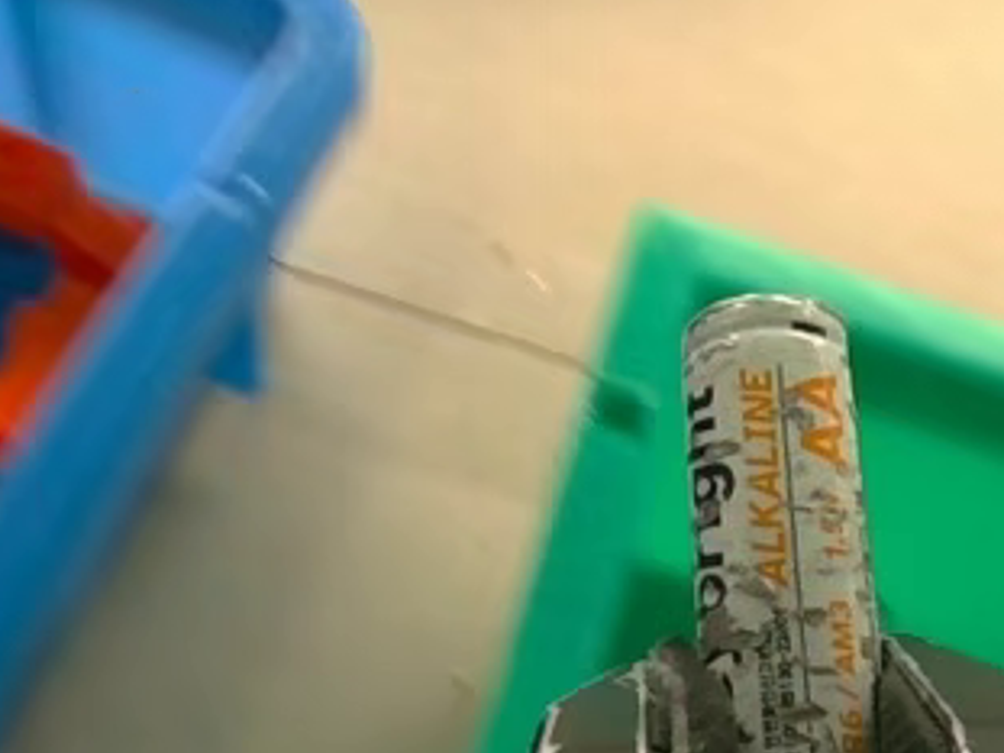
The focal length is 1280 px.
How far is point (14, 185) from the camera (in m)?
0.221
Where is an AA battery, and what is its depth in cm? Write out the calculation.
Position in the image: (779, 576)
Opposite edges: (699, 613), (872, 593)
Span in the image = √((872 − 699)² + (613 − 593)²) = 174 px
Physical span ≈ 1.3 cm
Depth = focal length × physical span / span in the image = 1280 × 1.3 / 174 = 9.6 cm
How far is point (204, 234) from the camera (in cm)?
17.6
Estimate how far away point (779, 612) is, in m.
0.094
